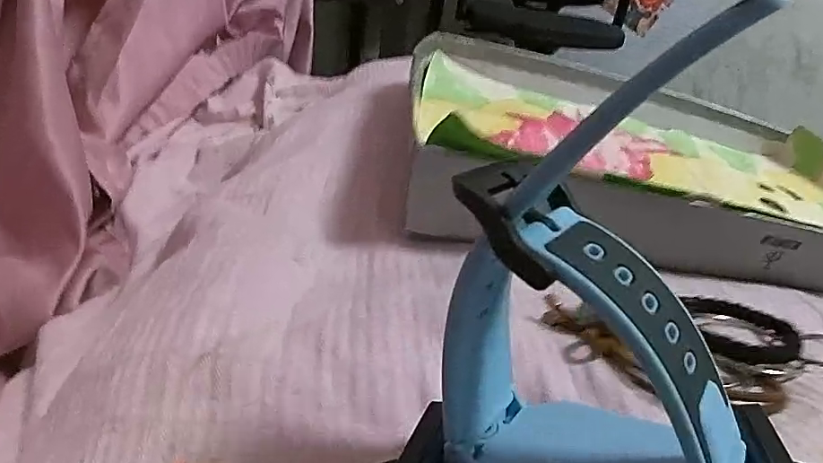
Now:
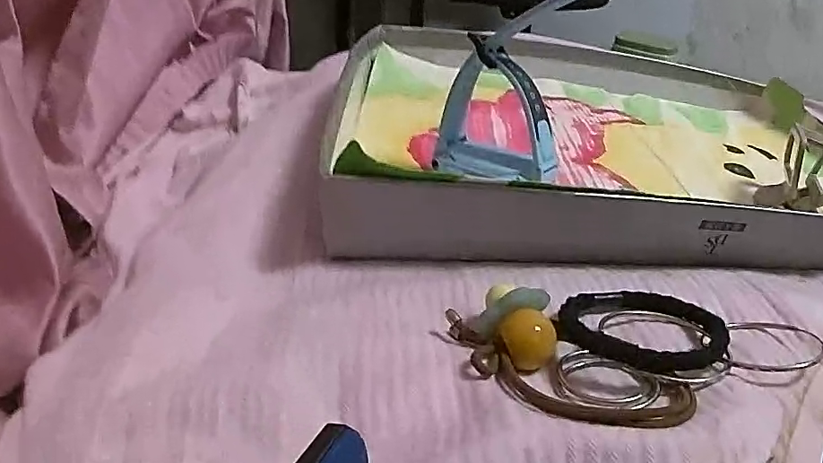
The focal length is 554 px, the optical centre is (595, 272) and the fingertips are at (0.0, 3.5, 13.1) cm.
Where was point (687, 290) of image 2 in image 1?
[752, 299]
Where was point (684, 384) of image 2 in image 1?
[771, 376]
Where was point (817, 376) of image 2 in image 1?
out of view
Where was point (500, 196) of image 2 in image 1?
[590, 195]
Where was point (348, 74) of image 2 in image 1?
[416, 70]
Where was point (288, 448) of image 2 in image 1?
[393, 419]
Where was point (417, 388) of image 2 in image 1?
[527, 367]
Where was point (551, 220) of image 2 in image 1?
[636, 221]
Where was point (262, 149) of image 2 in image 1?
[323, 131]
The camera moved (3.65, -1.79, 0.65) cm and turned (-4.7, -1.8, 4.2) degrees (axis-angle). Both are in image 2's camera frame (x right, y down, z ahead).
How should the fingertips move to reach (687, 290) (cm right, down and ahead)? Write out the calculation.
Match in image 1: (752, 299)
Lens distortion: small
With the camera's turn undone = (752, 299) rotated by (4.7, 1.8, -4.2) degrees = (771, 241)
Disparity in x = 771 − 687 = 84 px
Pixels from centre = 771 − 595 = 176 px
Depth = (focal length × move right − pixels from centre × move ahead) ÷ disparity = (554 × 3.65 − 176 × 0.65) ÷ 84 = (2022.1 − 114.4) ÷ 84 = 1907.7 ÷ 84 = 22.7 cm
Right of the camera = (x − centre x) × depth ÷ focal length = (687 − 595) × 22.7 ÷ 554 = 3.8 cm
Down from the camera = (y − centre y) × depth ÷ focal length = (290 − 272) × 22.7 ÷ 554 = 0.7 cm
From the fingertips = (right, down, depth) − fingertips = (3.8, 0.7, 22.7) − (0.0, 3.5, 13.1) = (3.8, -2.8, 9.6) cm
Between the fingers? no
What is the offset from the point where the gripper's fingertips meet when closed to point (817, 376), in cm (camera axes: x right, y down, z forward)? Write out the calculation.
Match in image 1: out of view, so can't triangulate
Depth ≈ 17.7 cm
Right of the camera ≈ 7.6 cm
Down from the camera ≈ 3.6 cm
From the fingertips = (right, down, depth) − fingertips = (7.6, 3.6, 17.7) − (0.0, 3.5, 13.1) = (7.6, 0.1, 4.6) cm
Between the fingers? no
